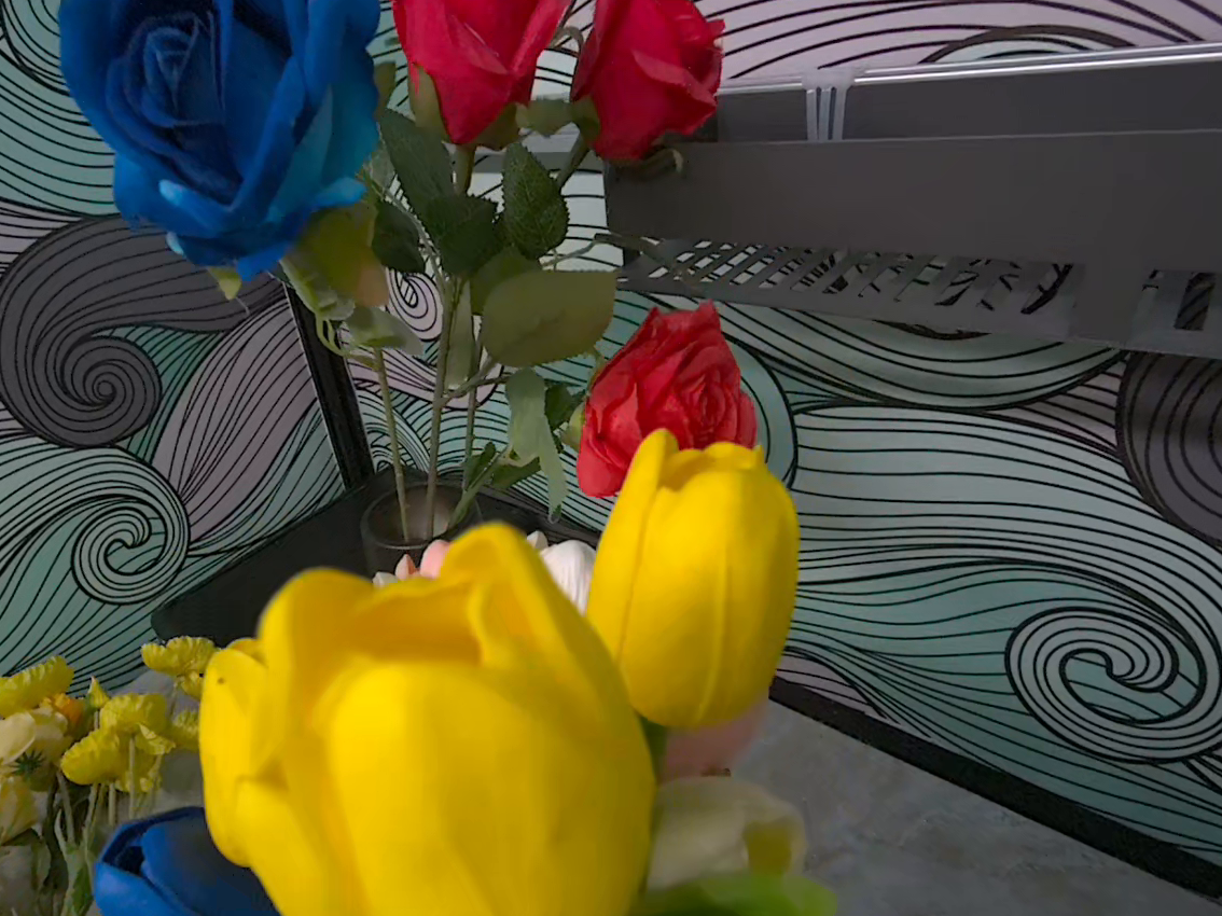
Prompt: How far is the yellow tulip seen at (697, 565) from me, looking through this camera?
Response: 0.107 meters

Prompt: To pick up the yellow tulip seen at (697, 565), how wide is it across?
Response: 0.030 meters

